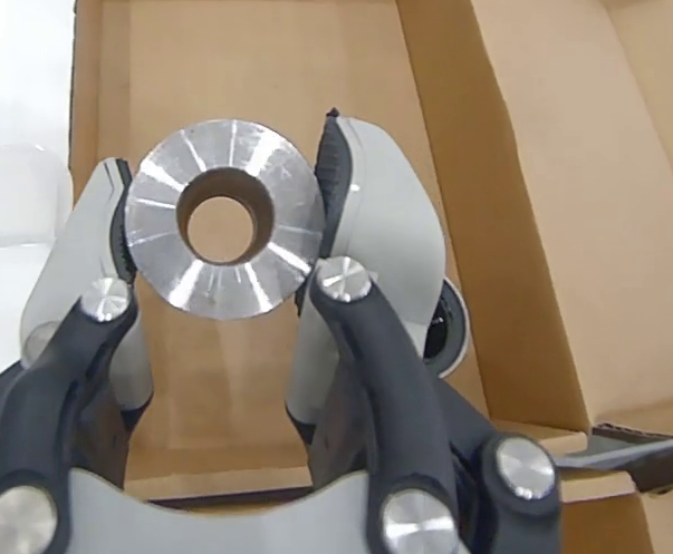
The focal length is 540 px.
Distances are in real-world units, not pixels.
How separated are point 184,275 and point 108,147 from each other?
21.4 centimetres

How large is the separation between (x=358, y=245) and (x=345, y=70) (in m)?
0.260

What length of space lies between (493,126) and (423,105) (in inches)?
2.62

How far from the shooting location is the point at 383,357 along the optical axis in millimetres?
83

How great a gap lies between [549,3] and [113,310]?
37.4 centimetres

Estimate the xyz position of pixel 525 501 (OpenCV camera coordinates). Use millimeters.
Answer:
(24, 28, 79)

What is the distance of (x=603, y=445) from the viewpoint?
9.94 inches

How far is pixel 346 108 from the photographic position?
12.80 inches

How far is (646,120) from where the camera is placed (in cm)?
41.2

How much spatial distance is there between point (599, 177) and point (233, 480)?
0.816 feet

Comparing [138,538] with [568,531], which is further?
[568,531]

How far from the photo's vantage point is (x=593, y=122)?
333 millimetres

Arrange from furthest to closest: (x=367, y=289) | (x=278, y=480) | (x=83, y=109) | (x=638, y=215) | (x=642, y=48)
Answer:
1. (x=642, y=48)
2. (x=638, y=215)
3. (x=83, y=109)
4. (x=278, y=480)
5. (x=367, y=289)

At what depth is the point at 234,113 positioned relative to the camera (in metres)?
0.304

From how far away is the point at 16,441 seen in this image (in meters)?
0.066

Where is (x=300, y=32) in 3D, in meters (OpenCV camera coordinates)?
(-0.023, -0.157, 0.326)

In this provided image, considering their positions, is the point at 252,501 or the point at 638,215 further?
the point at 638,215

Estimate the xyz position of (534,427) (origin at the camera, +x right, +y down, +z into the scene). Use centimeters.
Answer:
(8.7, 6.7, 27.4)

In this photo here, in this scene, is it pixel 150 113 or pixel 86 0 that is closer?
pixel 86 0

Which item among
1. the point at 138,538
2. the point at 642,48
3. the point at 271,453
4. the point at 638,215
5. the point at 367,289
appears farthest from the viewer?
the point at 642,48

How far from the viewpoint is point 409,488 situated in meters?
0.069

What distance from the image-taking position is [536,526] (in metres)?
0.077

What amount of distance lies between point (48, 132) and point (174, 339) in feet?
0.456
